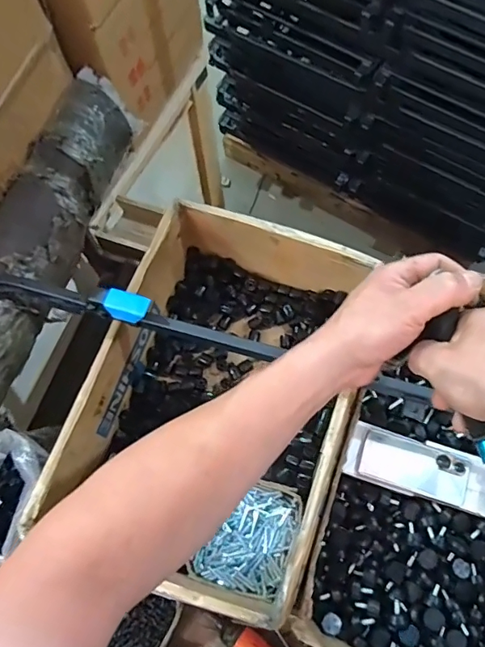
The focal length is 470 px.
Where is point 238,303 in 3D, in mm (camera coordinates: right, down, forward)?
(-3, -31, 851)

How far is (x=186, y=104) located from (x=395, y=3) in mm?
504

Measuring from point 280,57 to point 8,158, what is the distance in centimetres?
90.8

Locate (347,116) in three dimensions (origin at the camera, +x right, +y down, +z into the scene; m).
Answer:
(0.285, -0.544, 1.300)

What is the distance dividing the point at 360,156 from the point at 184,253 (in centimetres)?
83.9

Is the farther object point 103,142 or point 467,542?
point 103,142

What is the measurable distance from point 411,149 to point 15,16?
3.341 feet

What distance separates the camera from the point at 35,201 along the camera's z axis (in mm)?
766

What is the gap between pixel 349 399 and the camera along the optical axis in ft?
2.101

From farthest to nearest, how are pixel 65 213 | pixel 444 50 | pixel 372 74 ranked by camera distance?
pixel 372 74
pixel 444 50
pixel 65 213

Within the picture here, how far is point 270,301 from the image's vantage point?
0.850 metres

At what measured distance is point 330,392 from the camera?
0.378 m

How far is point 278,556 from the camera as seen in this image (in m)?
0.635

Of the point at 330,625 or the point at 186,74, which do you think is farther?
the point at 186,74

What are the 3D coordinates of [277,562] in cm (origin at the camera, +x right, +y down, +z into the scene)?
(5.0, 33.7, 63.2)

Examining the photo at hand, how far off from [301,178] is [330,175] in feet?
0.341

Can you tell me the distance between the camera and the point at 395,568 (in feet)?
2.124

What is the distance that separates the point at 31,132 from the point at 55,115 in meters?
0.052

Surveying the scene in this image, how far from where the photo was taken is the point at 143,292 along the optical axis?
2.391 ft

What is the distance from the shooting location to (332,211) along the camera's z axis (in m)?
1.751

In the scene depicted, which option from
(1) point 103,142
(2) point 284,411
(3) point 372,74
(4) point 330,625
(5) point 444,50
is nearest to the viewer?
(2) point 284,411

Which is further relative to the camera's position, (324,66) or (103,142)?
(324,66)

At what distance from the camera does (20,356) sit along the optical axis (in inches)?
28.41
